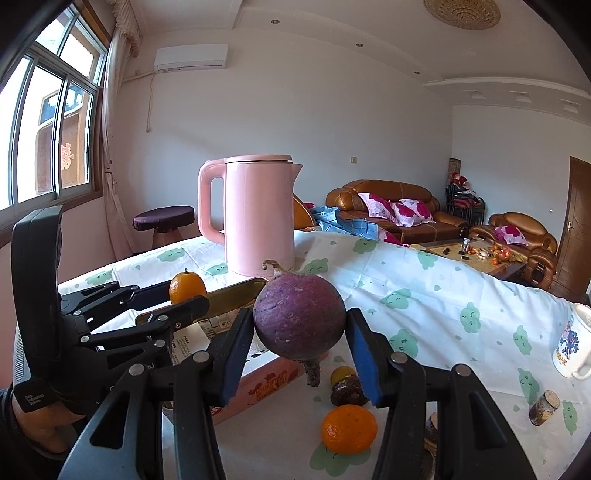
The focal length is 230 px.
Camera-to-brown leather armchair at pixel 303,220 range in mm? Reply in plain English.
1339mm.
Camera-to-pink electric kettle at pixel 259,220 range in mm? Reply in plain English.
Roughly 377mm from the viewpoint.
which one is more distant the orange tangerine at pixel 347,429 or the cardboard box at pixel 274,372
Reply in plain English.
That's the cardboard box.
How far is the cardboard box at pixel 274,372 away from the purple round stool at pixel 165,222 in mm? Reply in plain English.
Estimated: 1882mm.
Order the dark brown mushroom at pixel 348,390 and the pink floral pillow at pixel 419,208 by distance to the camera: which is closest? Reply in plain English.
The dark brown mushroom.
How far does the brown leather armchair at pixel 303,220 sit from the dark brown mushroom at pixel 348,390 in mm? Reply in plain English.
My estimate is 1210mm.
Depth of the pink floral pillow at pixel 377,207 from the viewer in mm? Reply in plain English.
2326mm or so.
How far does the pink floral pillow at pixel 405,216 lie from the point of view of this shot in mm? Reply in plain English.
2434mm or so.
